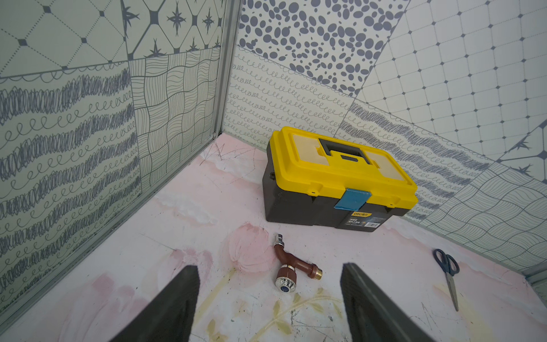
Distance from the fingertips to the brown hose fitting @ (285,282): 30.3 centimetres.
